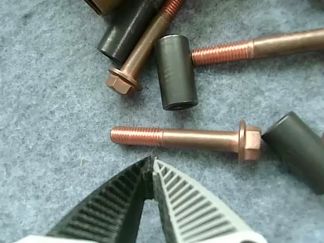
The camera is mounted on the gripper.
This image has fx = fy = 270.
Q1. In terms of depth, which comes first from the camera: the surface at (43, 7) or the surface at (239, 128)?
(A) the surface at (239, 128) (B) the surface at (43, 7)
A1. (A)

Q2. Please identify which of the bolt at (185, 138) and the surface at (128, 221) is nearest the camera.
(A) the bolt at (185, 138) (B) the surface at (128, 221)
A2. (B)

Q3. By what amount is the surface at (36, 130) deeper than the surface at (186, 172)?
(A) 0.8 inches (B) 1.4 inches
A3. (A)

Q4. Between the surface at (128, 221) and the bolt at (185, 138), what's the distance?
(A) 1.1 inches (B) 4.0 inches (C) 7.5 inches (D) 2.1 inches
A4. (D)

